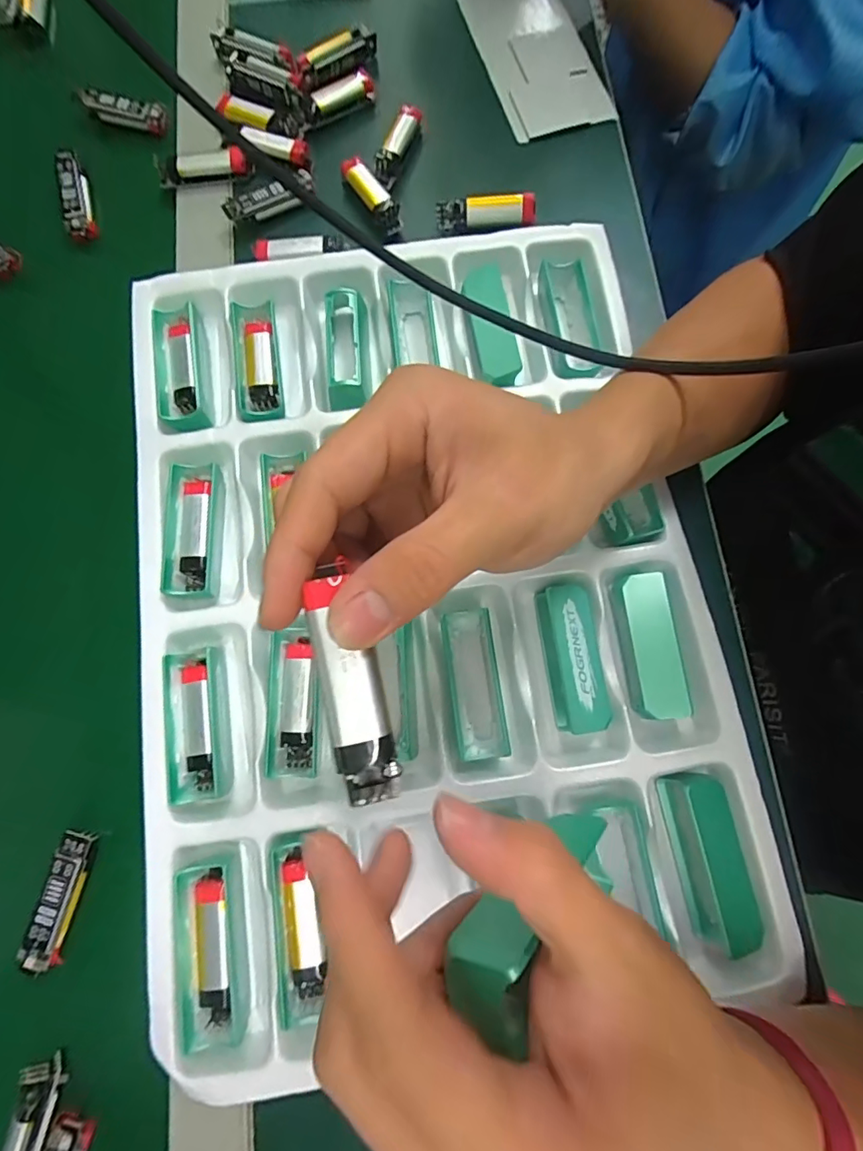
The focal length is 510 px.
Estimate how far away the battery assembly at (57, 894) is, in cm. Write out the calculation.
Opposite edges: (79, 831), (32, 975)
Actual span ≈ 8.1 cm
Apparent span = √((79 - 32)² + (975 - 831)²) = 151 px
Distance from the camera = focal length · actual span / apparent span = 510 · 8.1 / 151 = 27.4 cm
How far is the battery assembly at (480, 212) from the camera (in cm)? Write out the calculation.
Opposite edges: (436, 218), (536, 207)
Actual span ≈ 7.1 cm
Apparent span = √((536 - 436)² + (218 - 207)²) = 101 px
Distance from the camera = focal length · actual span / apparent span = 510 · 7.1 / 101 = 35.9 cm
